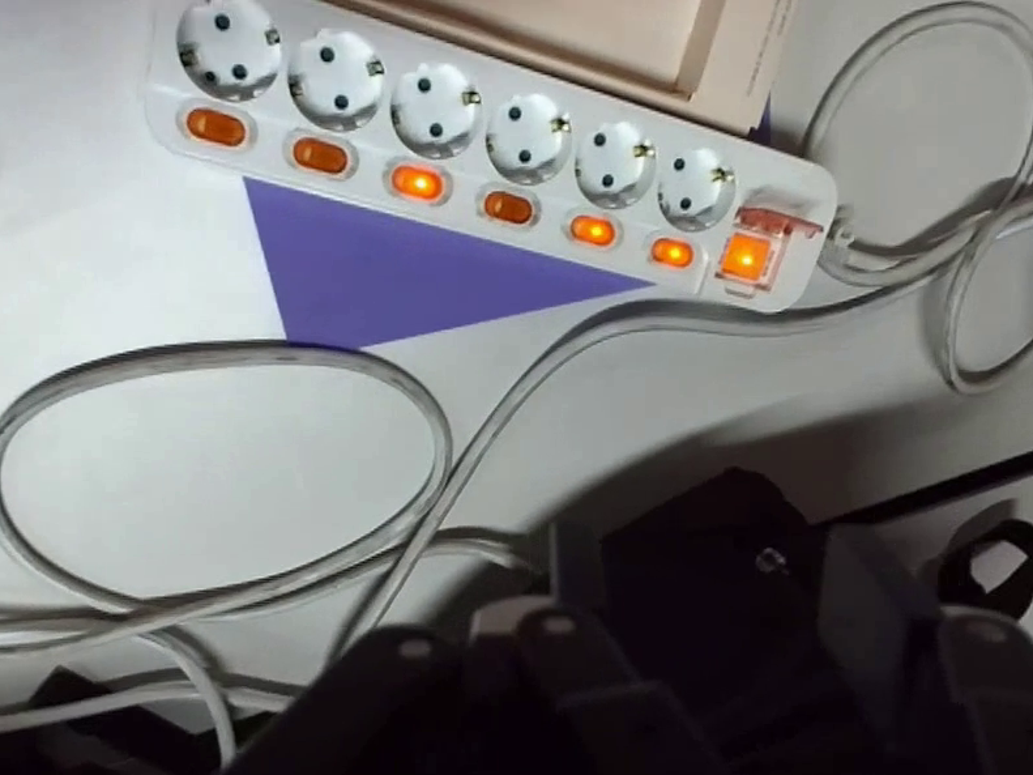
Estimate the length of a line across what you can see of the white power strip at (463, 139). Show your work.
Physical size ~ 31.0 cm
Opposite edges: (151, 51), (822, 242)
Apparent size = sqrt((822 - 151)**2 + (242 - 51)**2) = 698 px
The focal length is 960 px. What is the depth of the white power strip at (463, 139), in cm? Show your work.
Depth = focal length * physical size / apparent size = 960 * 31.0 / 698 = 42.6 cm
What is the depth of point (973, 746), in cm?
9.7
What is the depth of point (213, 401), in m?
0.47
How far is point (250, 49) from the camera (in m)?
0.39
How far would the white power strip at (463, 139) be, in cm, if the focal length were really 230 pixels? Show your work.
Depth = focal length * physical size / apparent size = 230 * 31.0 / 698 = 10.2 cm
